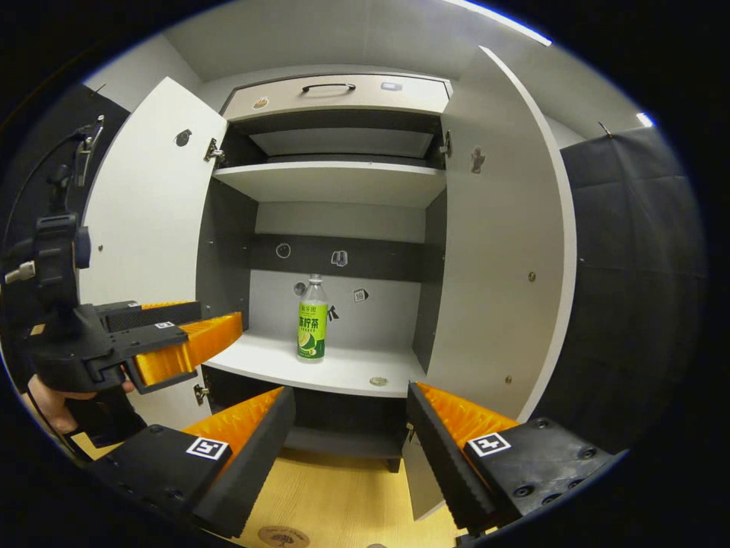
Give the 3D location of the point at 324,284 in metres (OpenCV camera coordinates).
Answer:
(-0.108, 0.031, 0.642)

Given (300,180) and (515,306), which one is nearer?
(515,306)

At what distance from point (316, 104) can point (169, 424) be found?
793 mm

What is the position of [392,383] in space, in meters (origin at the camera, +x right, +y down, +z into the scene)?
(0.056, 0.235, 0.420)

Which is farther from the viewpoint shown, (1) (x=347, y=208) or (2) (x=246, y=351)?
(1) (x=347, y=208)

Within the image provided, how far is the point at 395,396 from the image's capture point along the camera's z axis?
387 mm

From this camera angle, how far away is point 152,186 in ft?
0.809

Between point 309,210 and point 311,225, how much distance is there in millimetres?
52

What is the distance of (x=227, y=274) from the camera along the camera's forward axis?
530 millimetres

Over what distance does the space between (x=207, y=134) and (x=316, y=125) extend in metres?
0.257

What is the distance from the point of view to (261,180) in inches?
18.91

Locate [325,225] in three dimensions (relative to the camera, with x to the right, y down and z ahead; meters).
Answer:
(-0.106, -0.151, 0.648)

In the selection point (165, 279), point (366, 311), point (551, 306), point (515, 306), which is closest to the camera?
point (551, 306)

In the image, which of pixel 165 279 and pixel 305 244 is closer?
pixel 165 279

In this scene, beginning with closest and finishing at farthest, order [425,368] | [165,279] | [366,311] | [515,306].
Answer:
1. [515,306]
2. [165,279]
3. [425,368]
4. [366,311]

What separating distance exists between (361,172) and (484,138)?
263 millimetres

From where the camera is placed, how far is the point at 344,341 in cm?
63.8

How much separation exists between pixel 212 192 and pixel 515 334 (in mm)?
588

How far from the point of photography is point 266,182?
492 millimetres

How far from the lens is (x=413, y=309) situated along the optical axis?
2.097 ft

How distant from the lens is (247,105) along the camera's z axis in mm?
385

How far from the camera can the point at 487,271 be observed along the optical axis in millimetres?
244

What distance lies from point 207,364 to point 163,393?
0.415ft
